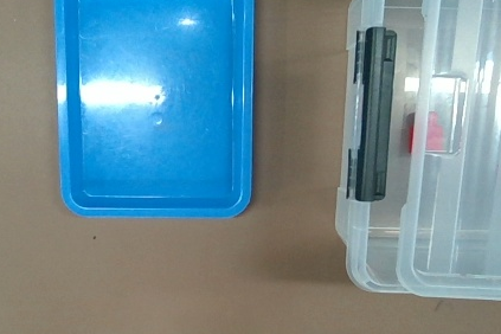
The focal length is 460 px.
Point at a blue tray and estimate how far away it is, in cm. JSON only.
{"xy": [154, 40], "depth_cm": 63.4}
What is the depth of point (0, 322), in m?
0.698
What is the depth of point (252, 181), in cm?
65.9
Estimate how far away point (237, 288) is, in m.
0.682
